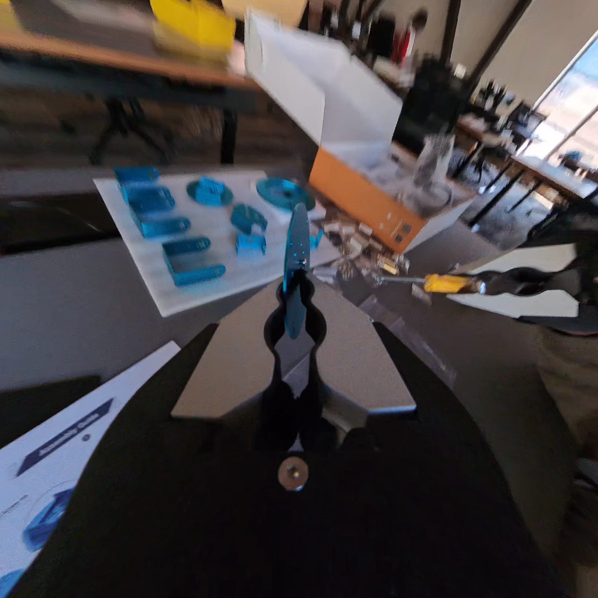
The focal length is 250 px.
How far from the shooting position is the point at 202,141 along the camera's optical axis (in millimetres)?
2022

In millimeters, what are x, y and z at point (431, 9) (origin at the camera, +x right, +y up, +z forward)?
(2624, 5726, 4957)

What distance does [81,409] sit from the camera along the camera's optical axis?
21.9 cm

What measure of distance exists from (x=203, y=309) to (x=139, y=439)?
27.0 cm

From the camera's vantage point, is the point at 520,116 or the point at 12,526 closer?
the point at 12,526

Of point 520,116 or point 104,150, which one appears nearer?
point 104,150

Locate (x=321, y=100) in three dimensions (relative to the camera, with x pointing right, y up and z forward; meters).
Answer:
(0.045, 0.398, 0.502)

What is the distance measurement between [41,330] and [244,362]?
29.2 centimetres

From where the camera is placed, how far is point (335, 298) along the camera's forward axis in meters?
0.111

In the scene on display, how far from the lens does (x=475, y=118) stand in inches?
88.65

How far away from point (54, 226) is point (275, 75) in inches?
21.10

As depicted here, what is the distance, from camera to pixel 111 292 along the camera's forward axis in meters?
0.293

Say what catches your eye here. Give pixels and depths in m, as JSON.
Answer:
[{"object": "printed sheet", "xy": [48, 453], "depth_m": 0.196}, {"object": "thin blue metal plate", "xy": [297, 246], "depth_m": 0.136}, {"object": "yellow bin", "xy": [194, 29], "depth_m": 1.035}, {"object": "screwdriver", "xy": [446, 283], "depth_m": 0.256}, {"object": "white sheet", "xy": [233, 281], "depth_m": 0.352}]

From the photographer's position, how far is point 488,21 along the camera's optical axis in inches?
174.95

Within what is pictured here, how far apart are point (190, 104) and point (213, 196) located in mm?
842

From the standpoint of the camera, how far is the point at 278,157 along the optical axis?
7.729 feet

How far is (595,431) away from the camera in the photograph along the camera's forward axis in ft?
1.125

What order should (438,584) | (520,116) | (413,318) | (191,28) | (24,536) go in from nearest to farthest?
(438,584)
(24,536)
(413,318)
(191,28)
(520,116)
